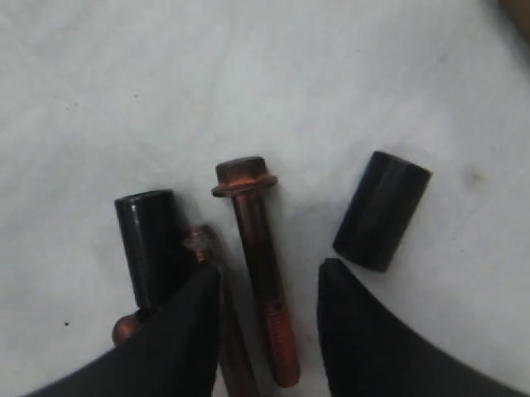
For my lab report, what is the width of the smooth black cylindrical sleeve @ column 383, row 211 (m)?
about 0.018m
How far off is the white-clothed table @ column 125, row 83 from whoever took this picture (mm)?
about 131mm
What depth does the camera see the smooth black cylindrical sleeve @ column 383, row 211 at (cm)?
about 11.9cm
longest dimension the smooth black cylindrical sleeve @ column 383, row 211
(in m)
about 0.034m
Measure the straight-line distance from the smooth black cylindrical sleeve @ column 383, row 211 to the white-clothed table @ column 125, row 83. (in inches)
about 3.5in
